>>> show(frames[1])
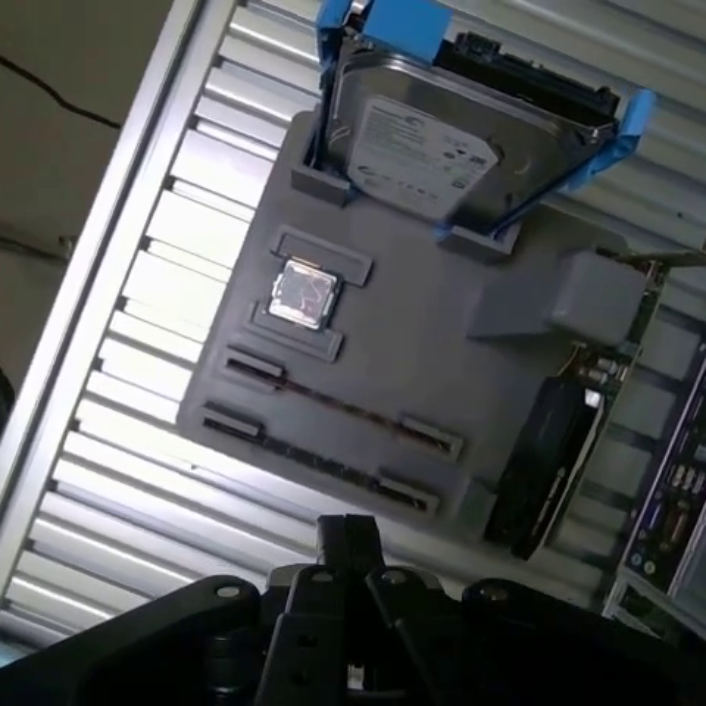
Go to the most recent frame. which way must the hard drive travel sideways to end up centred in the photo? Left
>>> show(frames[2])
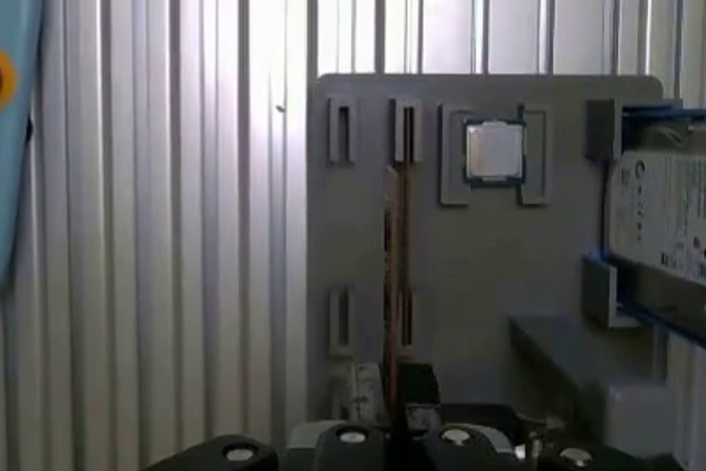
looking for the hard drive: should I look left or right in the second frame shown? Right
